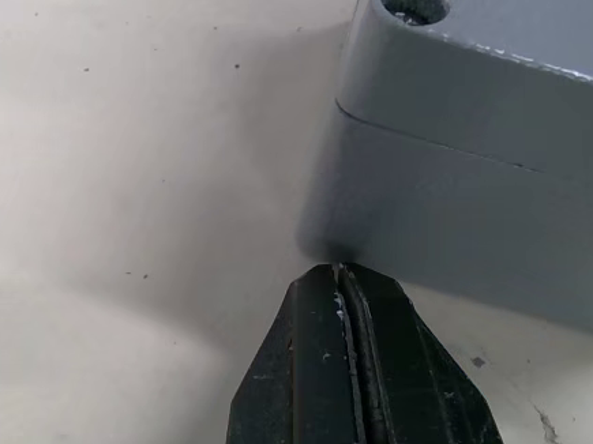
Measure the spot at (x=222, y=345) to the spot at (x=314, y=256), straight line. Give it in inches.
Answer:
0.9
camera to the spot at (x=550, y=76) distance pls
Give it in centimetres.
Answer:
5.5
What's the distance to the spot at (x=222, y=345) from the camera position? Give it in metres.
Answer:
0.090
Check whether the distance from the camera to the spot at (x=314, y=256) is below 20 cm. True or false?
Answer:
true
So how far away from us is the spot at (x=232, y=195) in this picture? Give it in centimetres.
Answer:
10.5
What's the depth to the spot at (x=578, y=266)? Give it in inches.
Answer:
3.2
